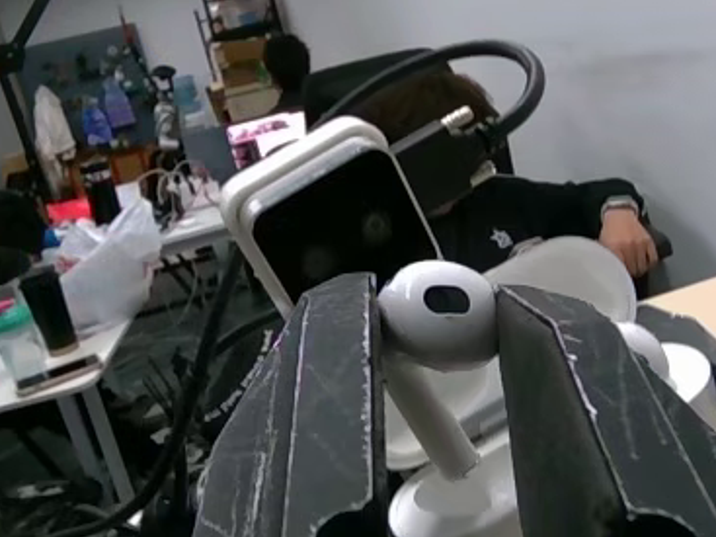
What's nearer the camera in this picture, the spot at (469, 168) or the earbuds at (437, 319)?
the earbuds at (437, 319)
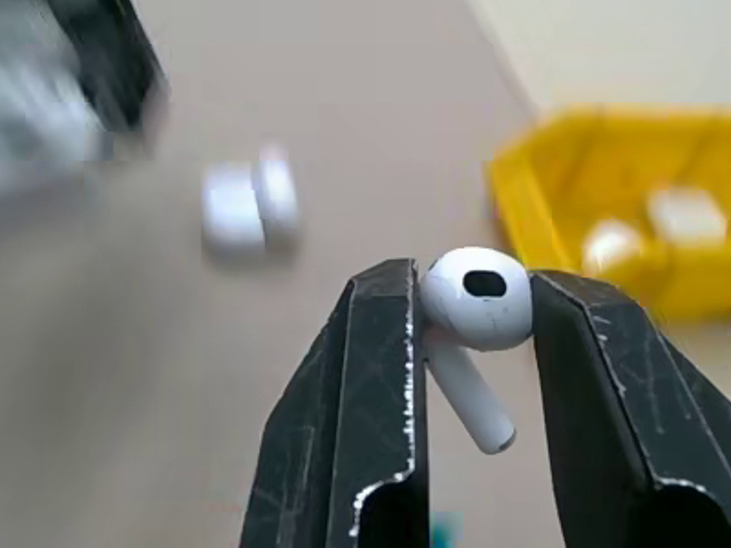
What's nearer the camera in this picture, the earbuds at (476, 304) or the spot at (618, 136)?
the earbuds at (476, 304)
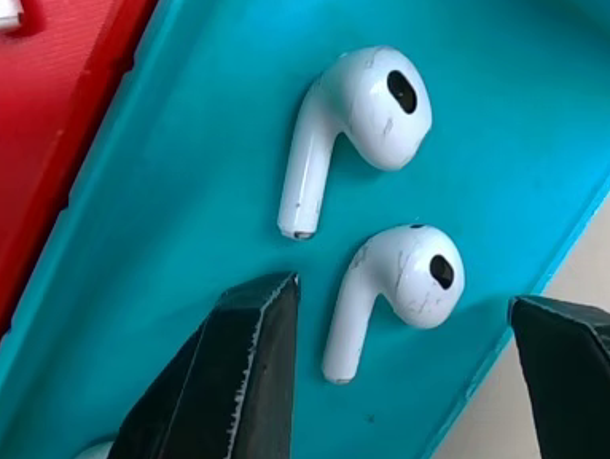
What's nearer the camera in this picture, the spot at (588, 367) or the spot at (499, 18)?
the spot at (588, 367)
